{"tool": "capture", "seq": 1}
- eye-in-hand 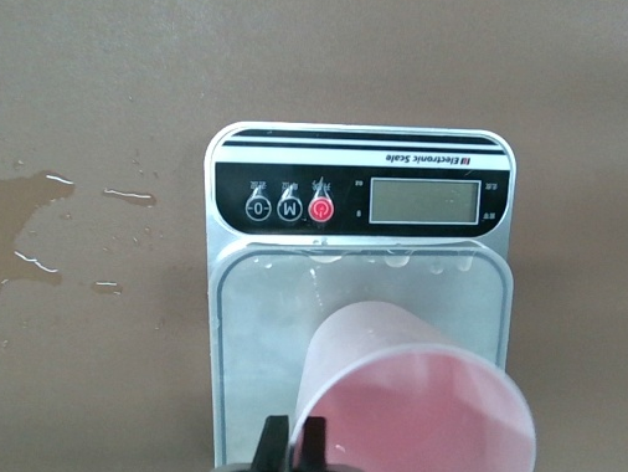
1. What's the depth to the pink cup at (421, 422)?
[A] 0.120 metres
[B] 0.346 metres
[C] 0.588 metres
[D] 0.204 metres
D
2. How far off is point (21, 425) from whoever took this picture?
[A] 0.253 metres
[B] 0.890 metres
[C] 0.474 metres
A
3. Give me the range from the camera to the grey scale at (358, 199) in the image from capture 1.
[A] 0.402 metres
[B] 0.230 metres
B
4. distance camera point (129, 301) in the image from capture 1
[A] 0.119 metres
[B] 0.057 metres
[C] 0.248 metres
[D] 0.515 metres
C
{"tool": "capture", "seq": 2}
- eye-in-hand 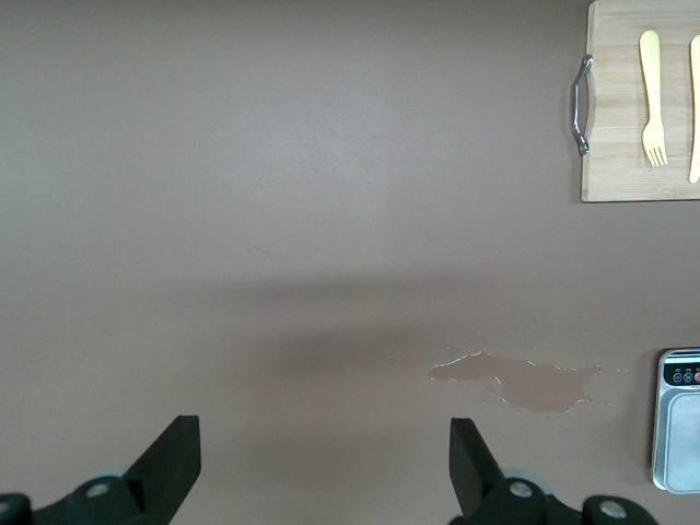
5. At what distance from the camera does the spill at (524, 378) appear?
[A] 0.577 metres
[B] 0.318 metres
A
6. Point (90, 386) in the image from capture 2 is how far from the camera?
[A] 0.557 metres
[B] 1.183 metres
A
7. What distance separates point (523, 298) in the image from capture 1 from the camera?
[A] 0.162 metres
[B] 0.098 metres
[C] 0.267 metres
C
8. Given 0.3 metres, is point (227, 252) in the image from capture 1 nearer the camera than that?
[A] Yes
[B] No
A
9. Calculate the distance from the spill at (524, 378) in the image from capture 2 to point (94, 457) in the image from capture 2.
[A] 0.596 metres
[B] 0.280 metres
A
